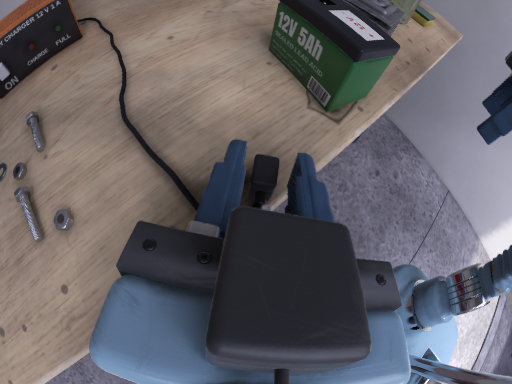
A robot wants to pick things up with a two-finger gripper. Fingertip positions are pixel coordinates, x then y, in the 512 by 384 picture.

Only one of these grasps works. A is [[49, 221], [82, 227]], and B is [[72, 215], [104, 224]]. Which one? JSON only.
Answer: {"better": "A", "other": "finger_hits_object"}

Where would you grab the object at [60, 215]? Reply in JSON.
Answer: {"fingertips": [[58, 243], [73, 199]]}

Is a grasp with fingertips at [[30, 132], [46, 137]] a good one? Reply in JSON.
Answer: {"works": false, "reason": "slips"}

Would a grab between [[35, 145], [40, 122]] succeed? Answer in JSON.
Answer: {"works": false, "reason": "too_narrow"}

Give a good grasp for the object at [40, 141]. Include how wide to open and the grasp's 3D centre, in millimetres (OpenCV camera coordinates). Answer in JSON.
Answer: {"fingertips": [[28, 141], [47, 125]], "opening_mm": 31, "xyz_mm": [-240, -64, 176]}

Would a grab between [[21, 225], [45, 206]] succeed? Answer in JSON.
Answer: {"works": true}

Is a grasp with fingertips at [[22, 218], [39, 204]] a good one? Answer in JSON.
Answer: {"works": true}

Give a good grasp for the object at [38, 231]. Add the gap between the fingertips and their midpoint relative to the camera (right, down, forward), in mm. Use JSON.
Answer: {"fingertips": [[22, 223], [42, 206]], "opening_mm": 31, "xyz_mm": [-208, 22, 149]}

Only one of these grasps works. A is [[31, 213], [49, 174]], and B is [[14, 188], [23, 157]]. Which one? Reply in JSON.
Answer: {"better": "B", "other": "misses"}

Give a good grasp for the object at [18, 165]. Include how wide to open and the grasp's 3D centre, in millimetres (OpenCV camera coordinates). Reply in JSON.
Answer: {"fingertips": [[13, 189], [30, 155]], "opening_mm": 41, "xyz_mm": [-249, -20, 161]}

